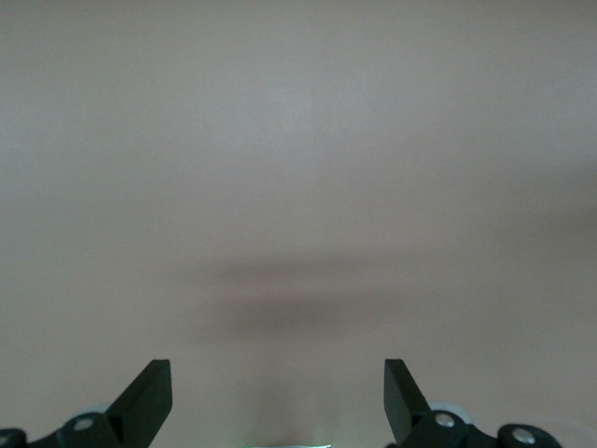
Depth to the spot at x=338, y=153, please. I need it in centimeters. approximately 59.6 cm
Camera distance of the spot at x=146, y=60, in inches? approximately 22.5 in
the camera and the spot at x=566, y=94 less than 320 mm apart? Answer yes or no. no
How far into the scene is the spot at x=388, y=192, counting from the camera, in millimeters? approximately 606 mm
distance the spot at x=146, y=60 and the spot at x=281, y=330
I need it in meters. approximately 0.502 m
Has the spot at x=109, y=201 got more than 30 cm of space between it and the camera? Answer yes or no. yes
